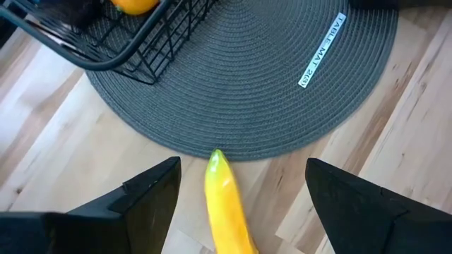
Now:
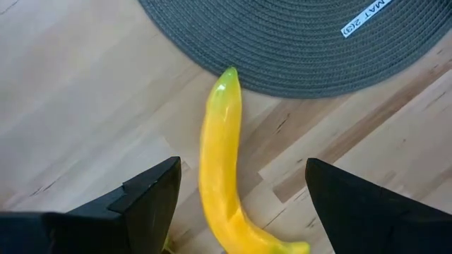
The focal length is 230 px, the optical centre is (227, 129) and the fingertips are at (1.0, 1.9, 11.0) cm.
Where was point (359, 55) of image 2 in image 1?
[324, 97]
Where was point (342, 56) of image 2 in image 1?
[309, 103]
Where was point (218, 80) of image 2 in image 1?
[208, 162]
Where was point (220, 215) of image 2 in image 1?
out of view
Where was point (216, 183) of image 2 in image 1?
out of view
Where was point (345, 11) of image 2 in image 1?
[296, 67]
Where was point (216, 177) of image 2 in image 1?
out of view
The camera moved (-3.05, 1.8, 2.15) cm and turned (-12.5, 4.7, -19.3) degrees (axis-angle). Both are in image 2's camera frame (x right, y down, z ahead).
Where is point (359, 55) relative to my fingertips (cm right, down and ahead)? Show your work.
Same point in image 1: (324, 97)
Lens distortion: small
Corrected for the turn = (324, 97) rotated by (12.5, -4.7, 19.3) degrees = (320, 78)
Disparity in x = 320 − 359 = -39 px
Pixels from centre = 320 − 227 = 93 px
Depth = (focal length × move right − pixels from centre × move ahead) / disparity = (230 × (-3.05) − 93 × 2.15) / (-39) = (-701.5 − 199.95) / (-39) = -901.45 / (-39) = 23.1 cm
Right of the camera ≈ 13.5 cm
Down from the camera ≈ -7.5 cm
Offset = (right, down, depth) − fingertips = (13.5, -7.5, 23.1) − (1.0, 1.9, 11.0) = (12.5, -9.4, 12.1) cm
Between the fingers? no
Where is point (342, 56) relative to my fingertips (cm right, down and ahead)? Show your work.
Same point in image 1: (309, 103)
Lens distortion: small
Corrected for the turn = (309, 103) rotated by (12.5, -4.7, 19.3) degrees = (303, 79)
Disparity in x = 303 − 342 = -39 px
Pixels from centre = 303 − 227 = 76 px
Depth = (focal length × move right − pixels from centre × move ahead) / disparity = (230 × (-3.05) − 76 × 2.15) / (-39) = (-701.5 − 163.4) / (-39) = -864.9 / (-39) = 22.2 cm
Right of the camera = (x − centre x) × depth / focal length = (342 − 227) × 22.2 / 230 = 11.1 cm
Down from the camera = (y − centre y) × depth / focal length = (56 − 129) × 22.2 / 230 = -7.0 cm
Offset = (right, down, depth) − fingertips = (11.1, -7.0, 22.2) − (1.0, 1.9, 11.0) = (10.1, -8.9, 11.2) cm
Between the fingers? no
